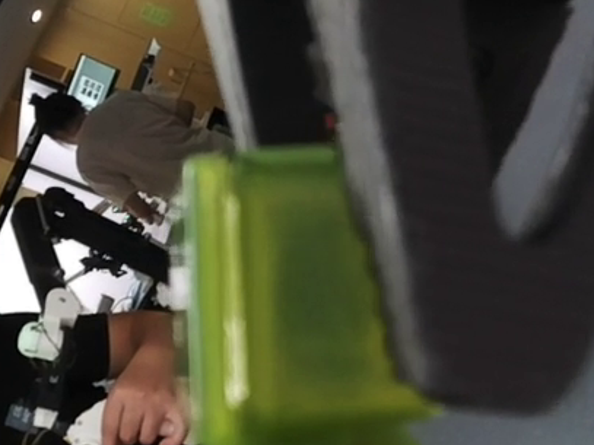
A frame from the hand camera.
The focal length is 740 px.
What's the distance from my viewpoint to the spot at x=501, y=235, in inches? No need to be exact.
roughly 2 in
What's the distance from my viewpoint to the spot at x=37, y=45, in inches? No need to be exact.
roughly 222 in
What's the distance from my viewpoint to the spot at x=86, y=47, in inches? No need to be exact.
roughly 223 in
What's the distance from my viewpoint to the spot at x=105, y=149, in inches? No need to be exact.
roughly 106 in
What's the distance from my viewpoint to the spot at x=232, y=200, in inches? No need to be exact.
roughly 3 in
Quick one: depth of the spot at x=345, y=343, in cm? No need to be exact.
roughly 6 cm
